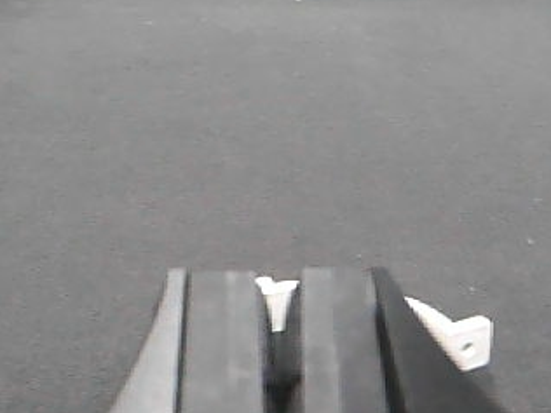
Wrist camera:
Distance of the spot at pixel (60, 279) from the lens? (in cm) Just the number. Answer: 40.8
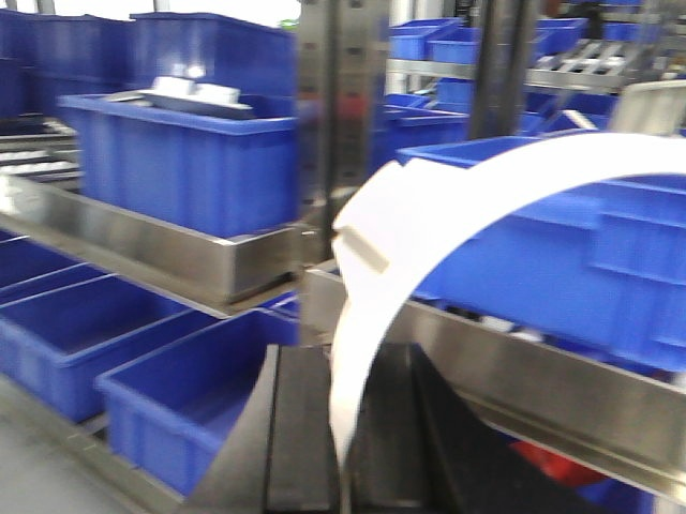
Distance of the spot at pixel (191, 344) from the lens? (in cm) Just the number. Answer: 115.3
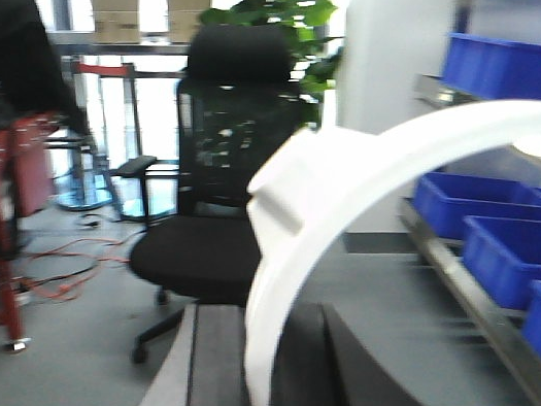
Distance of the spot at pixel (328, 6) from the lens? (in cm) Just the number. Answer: 249.8
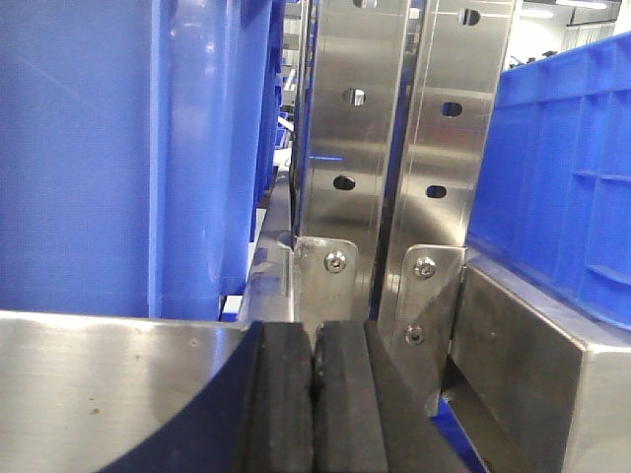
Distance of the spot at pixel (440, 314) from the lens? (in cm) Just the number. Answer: 33.1
